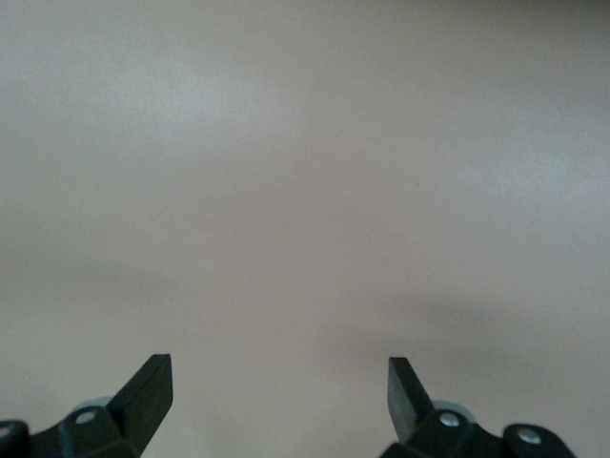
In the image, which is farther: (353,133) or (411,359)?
(411,359)

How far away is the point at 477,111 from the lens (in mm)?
505

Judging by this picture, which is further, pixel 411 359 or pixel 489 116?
pixel 411 359

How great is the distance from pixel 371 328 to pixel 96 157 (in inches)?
18.87

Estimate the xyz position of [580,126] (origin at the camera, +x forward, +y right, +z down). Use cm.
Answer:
(50.2, 37.6, -14.3)

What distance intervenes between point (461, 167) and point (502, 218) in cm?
9.4

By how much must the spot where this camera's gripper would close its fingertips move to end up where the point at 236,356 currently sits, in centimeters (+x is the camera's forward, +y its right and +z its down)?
(40.7, -9.9, 13.5)

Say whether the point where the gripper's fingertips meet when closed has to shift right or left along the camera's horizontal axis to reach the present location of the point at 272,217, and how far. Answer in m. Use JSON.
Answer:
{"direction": "left", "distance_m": 0.041}

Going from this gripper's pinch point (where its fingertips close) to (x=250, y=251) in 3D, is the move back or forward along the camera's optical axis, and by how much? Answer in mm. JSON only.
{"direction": "forward", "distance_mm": 383}

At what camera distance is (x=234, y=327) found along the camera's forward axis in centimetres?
56.5

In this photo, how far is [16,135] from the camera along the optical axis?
1.769 feet

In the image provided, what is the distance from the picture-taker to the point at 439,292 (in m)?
0.542

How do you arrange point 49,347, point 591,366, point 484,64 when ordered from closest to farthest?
point 484,64 → point 591,366 → point 49,347

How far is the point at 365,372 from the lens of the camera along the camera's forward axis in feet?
1.853

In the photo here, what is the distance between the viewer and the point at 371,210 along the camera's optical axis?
0.531m

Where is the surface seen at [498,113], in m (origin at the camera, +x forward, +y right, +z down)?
(0.504, 0.264, -0.162)

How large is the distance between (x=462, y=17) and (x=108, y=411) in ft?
1.888

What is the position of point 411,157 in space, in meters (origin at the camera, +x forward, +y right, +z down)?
(0.518, 0.146, -0.102)

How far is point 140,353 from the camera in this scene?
578 mm

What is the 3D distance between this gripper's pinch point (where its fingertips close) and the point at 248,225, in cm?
39.2

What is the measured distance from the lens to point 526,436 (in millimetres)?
95

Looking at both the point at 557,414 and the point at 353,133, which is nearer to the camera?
the point at 353,133

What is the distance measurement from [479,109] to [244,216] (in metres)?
0.362

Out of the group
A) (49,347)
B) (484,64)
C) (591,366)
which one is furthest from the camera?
(49,347)

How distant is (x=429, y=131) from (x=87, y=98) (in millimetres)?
491

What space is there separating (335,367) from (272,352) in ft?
0.327

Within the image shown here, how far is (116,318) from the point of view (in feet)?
1.875
